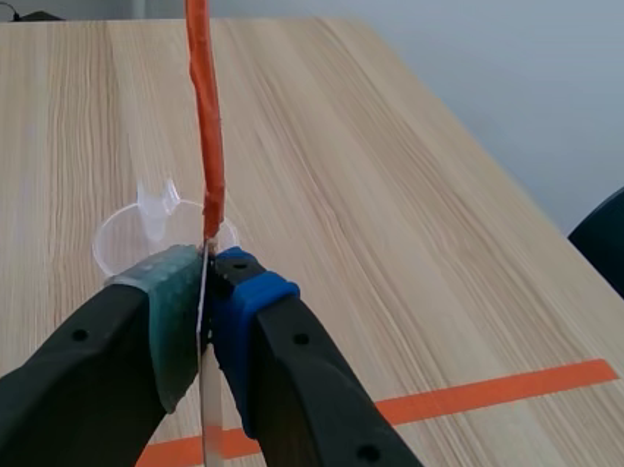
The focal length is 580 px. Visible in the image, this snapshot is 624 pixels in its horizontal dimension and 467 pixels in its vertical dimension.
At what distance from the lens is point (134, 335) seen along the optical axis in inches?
3.57

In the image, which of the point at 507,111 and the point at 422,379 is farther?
the point at 507,111

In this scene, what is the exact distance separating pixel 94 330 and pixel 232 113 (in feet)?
1.97

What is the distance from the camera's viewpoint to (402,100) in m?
0.74

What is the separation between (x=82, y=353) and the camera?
0.08 m

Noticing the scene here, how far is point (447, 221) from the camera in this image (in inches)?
22.30

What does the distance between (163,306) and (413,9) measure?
1060mm

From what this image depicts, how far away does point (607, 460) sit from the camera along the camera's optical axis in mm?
395

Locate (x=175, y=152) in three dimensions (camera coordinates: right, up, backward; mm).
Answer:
(-143, 83, -589)

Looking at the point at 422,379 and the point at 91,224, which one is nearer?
the point at 422,379

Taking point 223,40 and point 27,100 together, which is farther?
point 223,40

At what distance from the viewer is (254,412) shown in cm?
10.1

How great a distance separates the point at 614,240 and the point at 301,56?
17.70 inches

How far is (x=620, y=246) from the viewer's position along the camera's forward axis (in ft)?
1.97

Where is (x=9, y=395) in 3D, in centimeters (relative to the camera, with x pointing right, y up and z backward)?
(-3.8, -2.1, -6.8)

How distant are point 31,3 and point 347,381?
1.71 meters

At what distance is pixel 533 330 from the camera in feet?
1.56

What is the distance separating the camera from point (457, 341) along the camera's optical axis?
1.492 feet

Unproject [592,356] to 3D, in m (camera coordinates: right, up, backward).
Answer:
(0.220, -0.097, -0.464)

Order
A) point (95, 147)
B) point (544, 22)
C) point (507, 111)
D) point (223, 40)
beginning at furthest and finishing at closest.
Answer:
1. point (507, 111)
2. point (544, 22)
3. point (223, 40)
4. point (95, 147)

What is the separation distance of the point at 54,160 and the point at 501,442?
469mm

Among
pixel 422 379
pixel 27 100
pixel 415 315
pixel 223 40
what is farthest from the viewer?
pixel 223 40

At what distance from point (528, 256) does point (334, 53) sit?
1.379 ft
